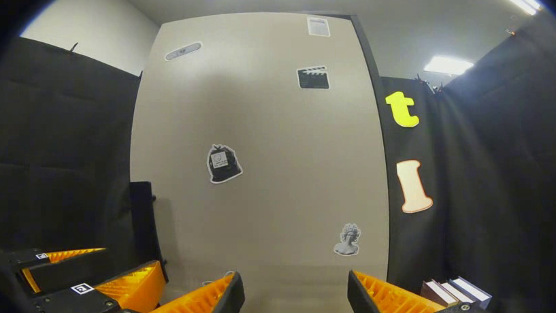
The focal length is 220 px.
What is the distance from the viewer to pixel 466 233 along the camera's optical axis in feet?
2.100

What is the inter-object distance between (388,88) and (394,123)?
1.001 feet

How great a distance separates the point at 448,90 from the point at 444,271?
111.4 centimetres

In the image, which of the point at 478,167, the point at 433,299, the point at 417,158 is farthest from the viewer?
the point at 417,158

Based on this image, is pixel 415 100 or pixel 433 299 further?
pixel 415 100

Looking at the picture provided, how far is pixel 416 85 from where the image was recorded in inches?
45.48

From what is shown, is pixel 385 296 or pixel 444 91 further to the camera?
pixel 444 91

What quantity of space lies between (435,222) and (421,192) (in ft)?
0.577

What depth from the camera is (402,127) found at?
3.379ft

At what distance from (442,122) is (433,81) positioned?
44.5cm

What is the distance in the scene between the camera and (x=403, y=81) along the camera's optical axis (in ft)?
3.864

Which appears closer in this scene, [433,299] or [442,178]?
[433,299]

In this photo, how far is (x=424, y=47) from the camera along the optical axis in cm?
147.9

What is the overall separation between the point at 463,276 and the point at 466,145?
2.374 feet

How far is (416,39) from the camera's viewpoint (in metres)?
1.514

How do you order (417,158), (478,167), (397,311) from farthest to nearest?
(417,158) > (478,167) > (397,311)

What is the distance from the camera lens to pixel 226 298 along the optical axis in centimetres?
9.9

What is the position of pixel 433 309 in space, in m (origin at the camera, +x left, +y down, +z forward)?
(-0.075, 0.082, 0.059)

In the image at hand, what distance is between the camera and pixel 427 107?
1067 mm

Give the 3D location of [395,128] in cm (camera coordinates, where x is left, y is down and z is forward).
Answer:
(-62.0, -18.5, 103.4)

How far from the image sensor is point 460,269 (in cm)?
59.8

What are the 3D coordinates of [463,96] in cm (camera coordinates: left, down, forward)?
(-96.6, -40.0, 80.9)

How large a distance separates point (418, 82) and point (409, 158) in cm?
68.6
